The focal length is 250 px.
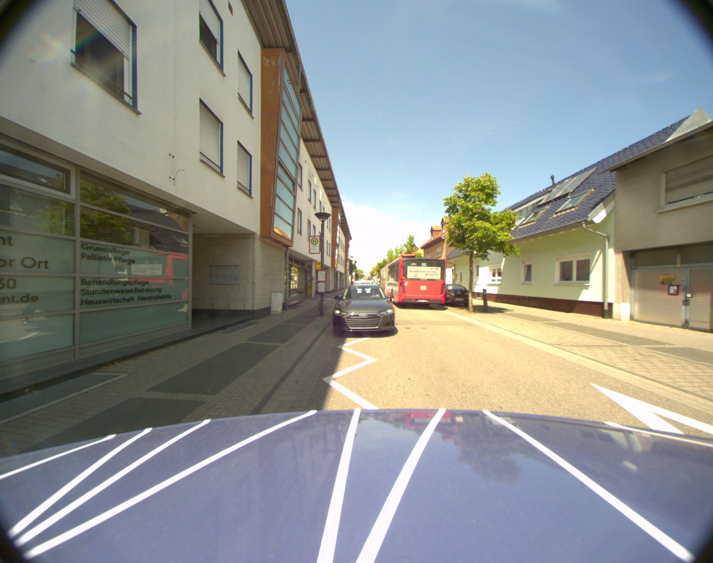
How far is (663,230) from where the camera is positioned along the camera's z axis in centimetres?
839

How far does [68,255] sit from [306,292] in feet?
65.7

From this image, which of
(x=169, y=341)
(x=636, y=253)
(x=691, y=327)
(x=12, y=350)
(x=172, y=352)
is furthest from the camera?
(x=636, y=253)

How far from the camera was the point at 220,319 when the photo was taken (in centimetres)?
905

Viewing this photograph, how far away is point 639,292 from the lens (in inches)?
373

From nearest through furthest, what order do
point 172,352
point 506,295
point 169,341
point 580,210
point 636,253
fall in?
point 172,352 → point 169,341 → point 636,253 → point 580,210 → point 506,295

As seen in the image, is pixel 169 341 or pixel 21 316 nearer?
pixel 21 316

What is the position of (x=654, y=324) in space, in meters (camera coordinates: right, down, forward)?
(10.57, 1.45, 8.93)

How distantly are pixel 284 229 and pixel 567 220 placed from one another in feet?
43.2

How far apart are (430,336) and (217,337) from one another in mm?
6045

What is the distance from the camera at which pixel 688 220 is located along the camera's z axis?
7.78 m

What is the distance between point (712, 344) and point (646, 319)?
111 inches

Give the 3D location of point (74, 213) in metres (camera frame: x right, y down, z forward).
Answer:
(-4.37, -1.09, 3.86)

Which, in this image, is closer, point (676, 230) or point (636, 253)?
point (676, 230)

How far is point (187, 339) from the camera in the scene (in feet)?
19.7

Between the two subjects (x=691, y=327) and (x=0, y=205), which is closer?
(x=0, y=205)

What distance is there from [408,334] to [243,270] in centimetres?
624

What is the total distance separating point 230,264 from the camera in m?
9.03

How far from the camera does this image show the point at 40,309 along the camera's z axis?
3.52m

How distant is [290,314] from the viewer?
460 inches

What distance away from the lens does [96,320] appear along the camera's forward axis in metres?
4.19

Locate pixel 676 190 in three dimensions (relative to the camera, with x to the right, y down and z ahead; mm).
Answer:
(10371, -3070, 8164)

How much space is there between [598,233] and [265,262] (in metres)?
14.0
